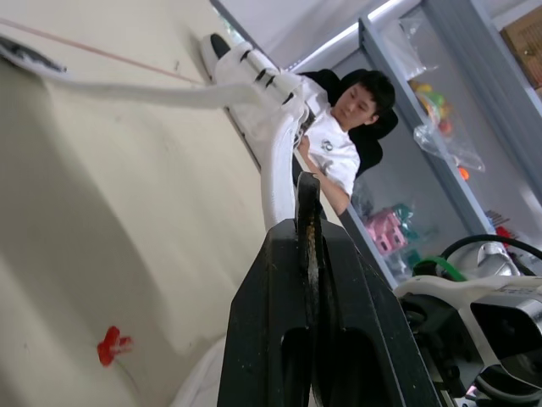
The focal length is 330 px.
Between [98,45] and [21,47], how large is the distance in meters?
0.067

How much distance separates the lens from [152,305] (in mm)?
130

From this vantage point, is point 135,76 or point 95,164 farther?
point 135,76

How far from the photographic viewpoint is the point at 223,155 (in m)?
0.281

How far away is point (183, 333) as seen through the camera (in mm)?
136

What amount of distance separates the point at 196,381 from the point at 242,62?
30.9 cm

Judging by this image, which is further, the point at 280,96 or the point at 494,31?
the point at 494,31

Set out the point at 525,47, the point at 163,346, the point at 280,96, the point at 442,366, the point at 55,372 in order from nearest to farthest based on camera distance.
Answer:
the point at 55,372, the point at 163,346, the point at 442,366, the point at 280,96, the point at 525,47

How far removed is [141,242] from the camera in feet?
0.466

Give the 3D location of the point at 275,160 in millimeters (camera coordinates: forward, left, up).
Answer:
(107, -1, 14)

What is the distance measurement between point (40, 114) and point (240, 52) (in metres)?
0.258

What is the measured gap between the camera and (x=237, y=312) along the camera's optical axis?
0.206ft

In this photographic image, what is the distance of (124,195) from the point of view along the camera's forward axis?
14.8 centimetres

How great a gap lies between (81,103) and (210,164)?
0.105 m

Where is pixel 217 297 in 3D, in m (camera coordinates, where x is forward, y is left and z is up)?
(0.169, 0.028, -0.048)

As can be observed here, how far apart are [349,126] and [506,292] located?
3.916ft

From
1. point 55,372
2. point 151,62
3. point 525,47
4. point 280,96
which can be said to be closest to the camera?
point 55,372

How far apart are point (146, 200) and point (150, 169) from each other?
24 millimetres

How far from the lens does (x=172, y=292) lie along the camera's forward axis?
0.143 meters

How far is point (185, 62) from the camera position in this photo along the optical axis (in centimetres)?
31.6

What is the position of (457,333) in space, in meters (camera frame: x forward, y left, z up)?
(0.187, -0.105, -0.074)

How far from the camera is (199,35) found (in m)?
0.409

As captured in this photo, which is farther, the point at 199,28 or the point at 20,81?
the point at 199,28
